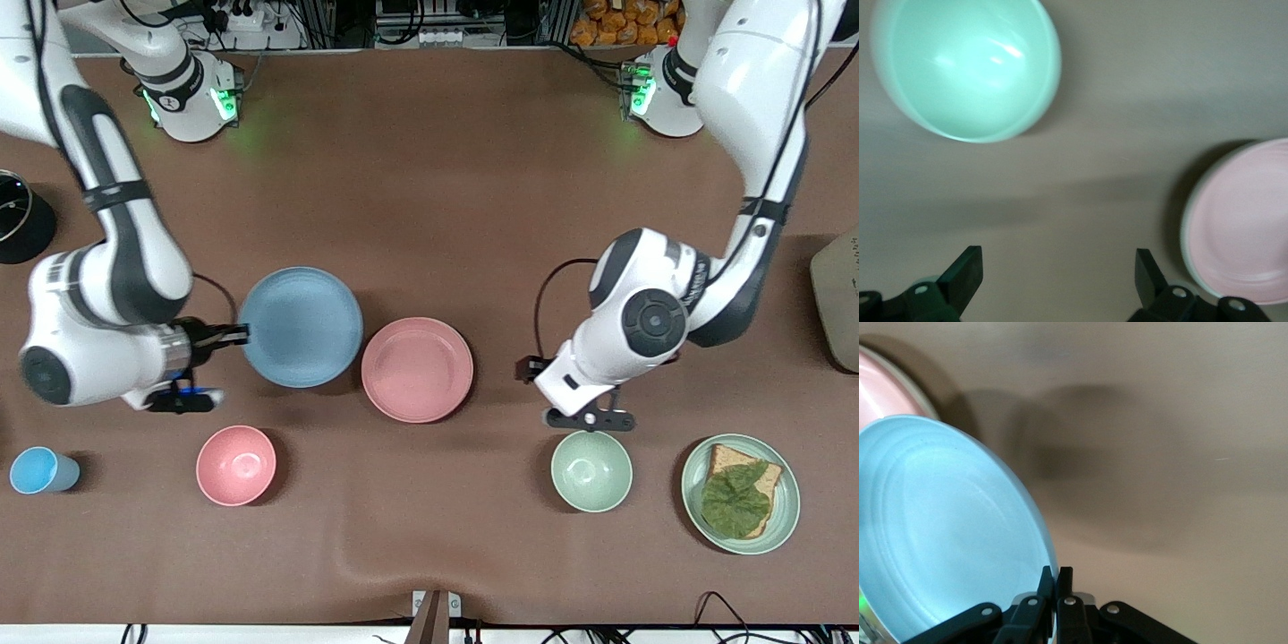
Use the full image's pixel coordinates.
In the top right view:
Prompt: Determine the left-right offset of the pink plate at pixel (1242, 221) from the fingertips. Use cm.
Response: 20.1 centimeters right, approximately.

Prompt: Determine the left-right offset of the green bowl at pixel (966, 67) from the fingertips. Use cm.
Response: 9.2 centimeters left, approximately.

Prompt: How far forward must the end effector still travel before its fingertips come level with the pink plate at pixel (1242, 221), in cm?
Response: Around 13.0 centimeters to go.

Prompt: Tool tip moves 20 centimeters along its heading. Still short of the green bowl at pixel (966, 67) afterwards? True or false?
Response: false

